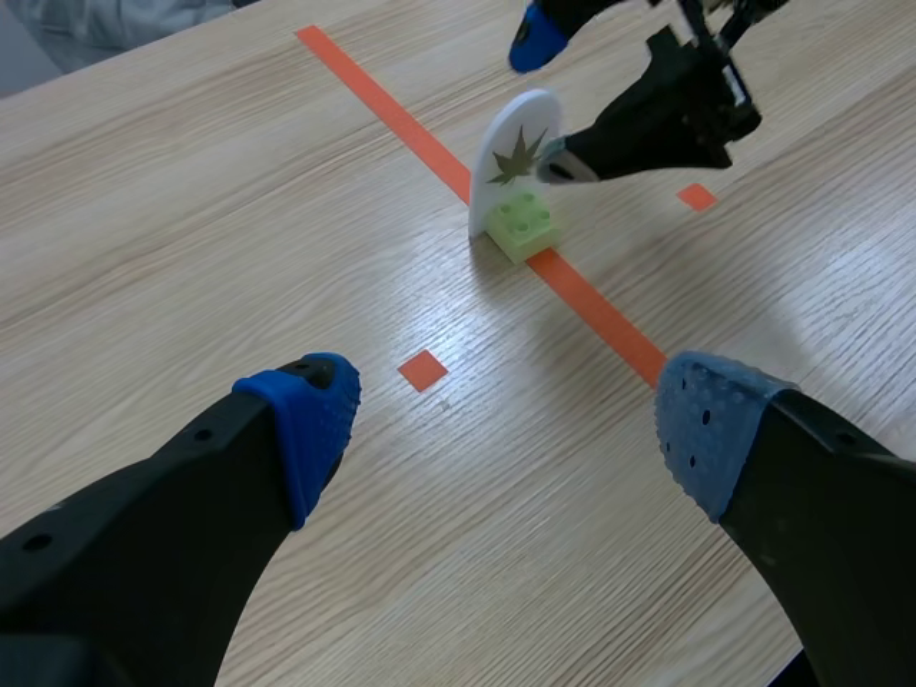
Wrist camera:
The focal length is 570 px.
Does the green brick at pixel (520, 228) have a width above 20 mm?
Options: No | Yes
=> Yes
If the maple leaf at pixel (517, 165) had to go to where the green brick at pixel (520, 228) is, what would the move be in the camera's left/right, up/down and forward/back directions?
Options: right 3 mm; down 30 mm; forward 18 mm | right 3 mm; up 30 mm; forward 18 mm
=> right 3 mm; down 30 mm; forward 18 mm
